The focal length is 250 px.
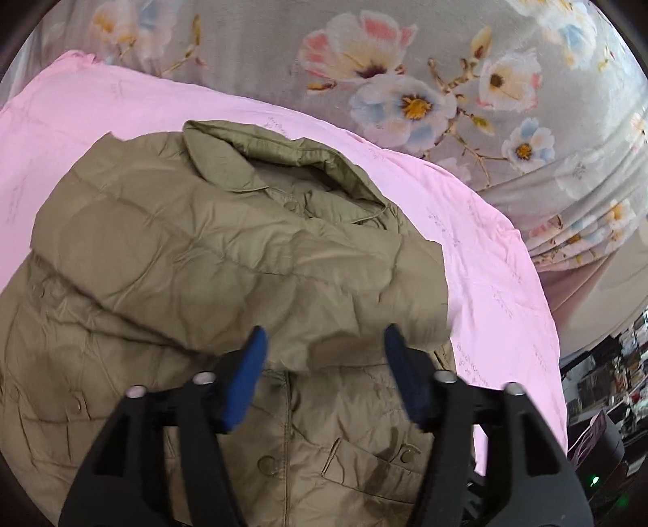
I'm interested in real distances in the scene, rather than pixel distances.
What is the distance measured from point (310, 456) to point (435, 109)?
0.580m

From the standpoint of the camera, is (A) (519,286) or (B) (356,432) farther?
(A) (519,286)

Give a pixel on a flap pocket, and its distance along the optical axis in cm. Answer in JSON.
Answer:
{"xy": [364, 458], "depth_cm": 13.4}

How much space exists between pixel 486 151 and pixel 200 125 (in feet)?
1.964

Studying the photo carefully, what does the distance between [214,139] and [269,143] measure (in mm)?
68

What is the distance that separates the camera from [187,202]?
211 mm

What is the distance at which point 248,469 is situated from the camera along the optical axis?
0.102 m

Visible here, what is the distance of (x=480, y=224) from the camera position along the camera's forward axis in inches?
22.38

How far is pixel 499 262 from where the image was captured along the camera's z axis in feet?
1.781

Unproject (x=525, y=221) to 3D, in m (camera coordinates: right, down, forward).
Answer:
(0.631, -0.131, 0.578)

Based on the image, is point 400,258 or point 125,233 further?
point 400,258

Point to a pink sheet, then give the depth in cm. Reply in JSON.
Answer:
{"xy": [486, 260], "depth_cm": 49.8}

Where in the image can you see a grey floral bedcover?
(405, 53)

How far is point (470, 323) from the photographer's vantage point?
1.080 feet

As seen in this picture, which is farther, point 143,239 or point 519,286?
point 519,286

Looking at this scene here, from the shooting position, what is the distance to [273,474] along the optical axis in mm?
106

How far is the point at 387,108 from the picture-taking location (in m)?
0.431

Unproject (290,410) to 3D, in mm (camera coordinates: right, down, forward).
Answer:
(-21, 95, 140)

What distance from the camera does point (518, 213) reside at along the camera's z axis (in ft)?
1.870

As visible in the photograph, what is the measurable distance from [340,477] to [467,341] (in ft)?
0.899
